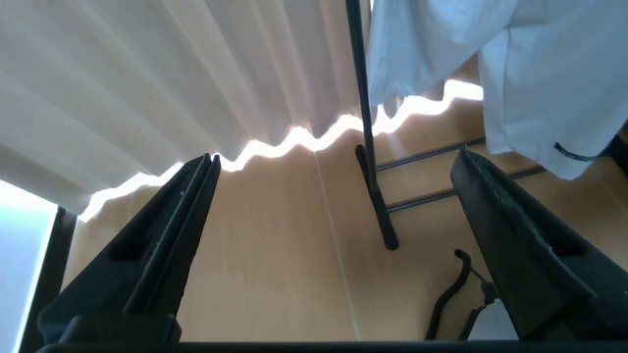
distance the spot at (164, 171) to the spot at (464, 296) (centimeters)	111.4
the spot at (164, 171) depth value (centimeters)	123.2
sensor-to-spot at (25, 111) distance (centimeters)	89.2
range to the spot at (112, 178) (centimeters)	121.4
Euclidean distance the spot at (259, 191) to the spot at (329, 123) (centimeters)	36.0
